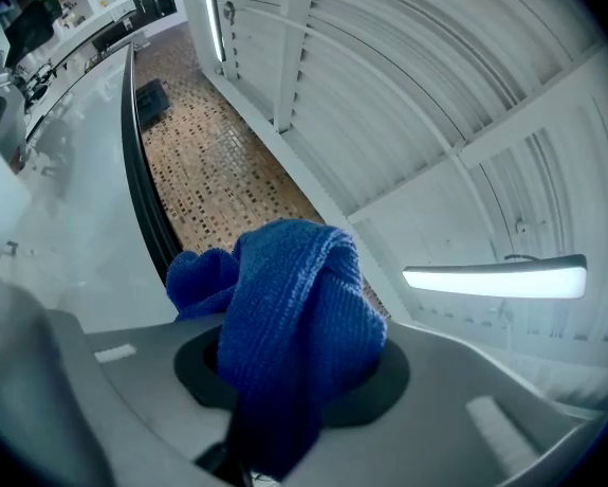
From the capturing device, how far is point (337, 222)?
1.76 m

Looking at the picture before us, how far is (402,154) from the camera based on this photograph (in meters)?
0.97

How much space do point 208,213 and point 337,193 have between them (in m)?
1.43

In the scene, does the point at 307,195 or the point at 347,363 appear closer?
the point at 347,363

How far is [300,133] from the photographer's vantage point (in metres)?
1.70

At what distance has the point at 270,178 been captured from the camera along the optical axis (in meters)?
1.60

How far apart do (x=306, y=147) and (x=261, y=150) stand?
0.55 metres

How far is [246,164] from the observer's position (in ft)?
5.12

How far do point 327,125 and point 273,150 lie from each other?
69.3cm

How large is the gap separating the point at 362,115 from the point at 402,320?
2333mm

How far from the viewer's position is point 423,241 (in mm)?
1286

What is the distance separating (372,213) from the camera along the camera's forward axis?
58.64 inches

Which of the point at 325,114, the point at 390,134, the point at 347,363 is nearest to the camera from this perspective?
the point at 347,363

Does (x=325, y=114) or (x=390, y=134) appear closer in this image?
(x=390, y=134)

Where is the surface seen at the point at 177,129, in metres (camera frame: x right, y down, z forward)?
(-1.628, -1.456, 1.426)

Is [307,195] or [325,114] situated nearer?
[325,114]

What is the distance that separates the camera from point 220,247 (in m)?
1.45

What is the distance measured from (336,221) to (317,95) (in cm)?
128.6

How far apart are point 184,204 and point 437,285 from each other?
2.30m

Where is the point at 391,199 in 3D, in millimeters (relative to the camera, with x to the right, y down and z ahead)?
(735, -355, 1227)

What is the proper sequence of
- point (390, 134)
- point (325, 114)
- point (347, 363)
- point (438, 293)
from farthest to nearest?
point (438, 293) > point (325, 114) > point (390, 134) > point (347, 363)

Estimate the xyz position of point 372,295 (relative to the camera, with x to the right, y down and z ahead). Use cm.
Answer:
(80.8, 61.9, 179.5)

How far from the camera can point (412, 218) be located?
1240 millimetres
